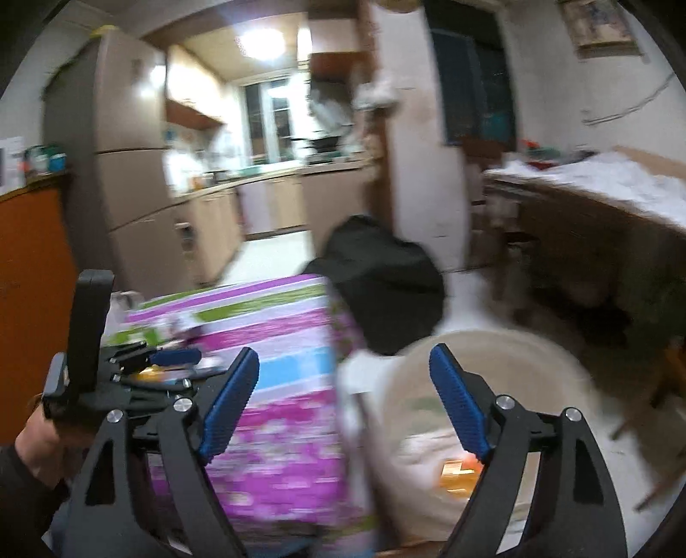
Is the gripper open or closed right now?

Open

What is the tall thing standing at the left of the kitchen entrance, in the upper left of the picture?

A refrigerator

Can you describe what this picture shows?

A blurry indoor view of a home with a kitchen in the background, a table with a striped, colorful cover, a large pale tub, a cluttered table on the right, and black gripper fingers with blue pads in front.

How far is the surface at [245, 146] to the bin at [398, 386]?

12.4 ft.

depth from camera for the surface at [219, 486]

0.7 ft.

